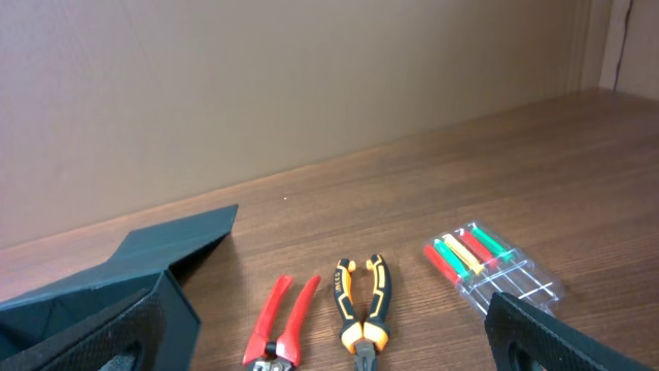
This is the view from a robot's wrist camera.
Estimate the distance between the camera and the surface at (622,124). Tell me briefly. Maybe 48.6 cm.
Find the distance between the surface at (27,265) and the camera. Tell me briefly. The camera is 56.2 cm from the surface at (27,265).
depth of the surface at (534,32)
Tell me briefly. Roughly 57.0 cm.
